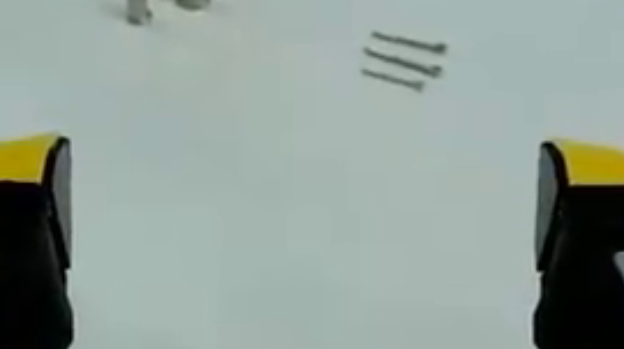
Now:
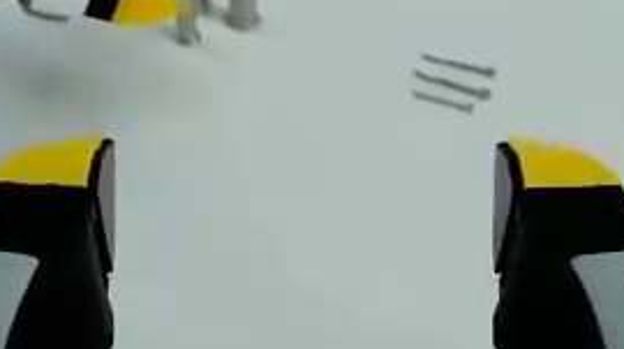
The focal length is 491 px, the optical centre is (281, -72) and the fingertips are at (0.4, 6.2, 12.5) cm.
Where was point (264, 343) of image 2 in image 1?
[223, 326]
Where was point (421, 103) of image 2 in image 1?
[371, 81]
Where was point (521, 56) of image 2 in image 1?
[478, 34]
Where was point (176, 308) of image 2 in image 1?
[135, 294]
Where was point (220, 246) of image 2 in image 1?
[174, 227]
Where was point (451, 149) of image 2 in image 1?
[404, 127]
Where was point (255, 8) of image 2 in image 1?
out of view
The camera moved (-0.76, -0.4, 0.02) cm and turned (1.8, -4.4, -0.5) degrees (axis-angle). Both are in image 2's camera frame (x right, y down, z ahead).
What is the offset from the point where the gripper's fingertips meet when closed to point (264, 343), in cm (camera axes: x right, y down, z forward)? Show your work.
Match in image 1: (223, 326)
Lens distortion: too large to triangulate
Depth ~ 13.8 cm
Right of the camera ~ -0.6 cm
Down from the camera ~ 15.9 cm
From the fingertips = (right, down, depth) - fingertips = (-0.6, 15.9, 13.8) - (0.4, 6.2, 12.5) = (-1.0, 9.7, 1.3) cm
Between the fingers? no
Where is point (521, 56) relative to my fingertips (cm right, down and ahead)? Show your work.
Match in image 1: (478, 34)
Lens distortion: too large to triangulate
Depth ~ 31.7 cm
Right of the camera ~ 17.4 cm
Down from the camera ~ 9.3 cm
From the fingertips = (right, down, depth) - fingertips = (17.4, 9.3, 31.7) - (0.4, 6.2, 12.5) = (17.0, 3.1, 19.2) cm
Between the fingers? no
